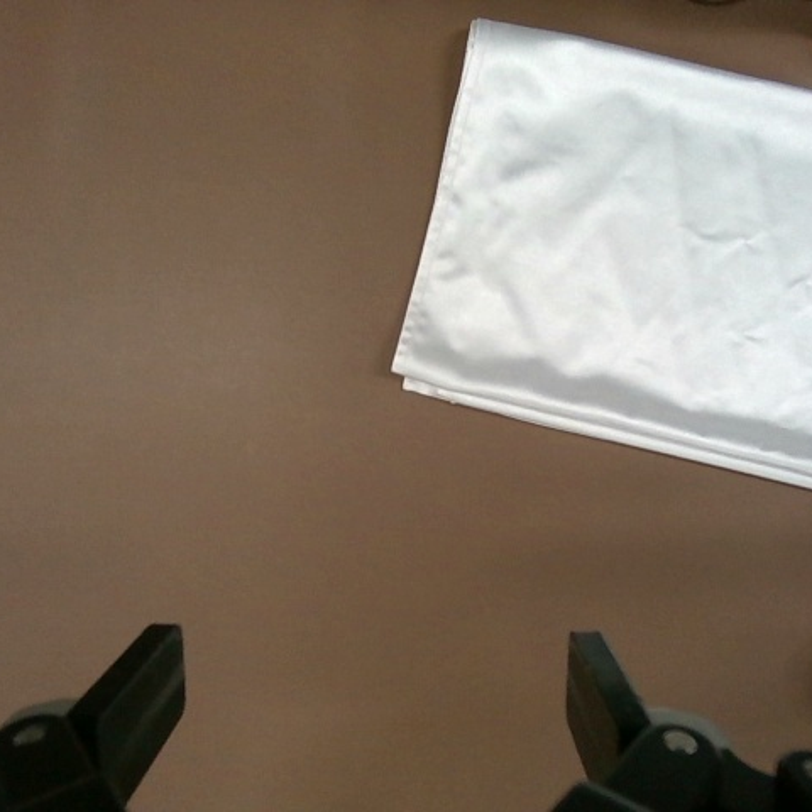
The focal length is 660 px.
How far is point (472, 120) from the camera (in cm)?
59.3
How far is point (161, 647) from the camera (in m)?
0.140
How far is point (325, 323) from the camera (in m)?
0.599
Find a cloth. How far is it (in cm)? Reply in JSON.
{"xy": [685, 261], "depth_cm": 59.9}
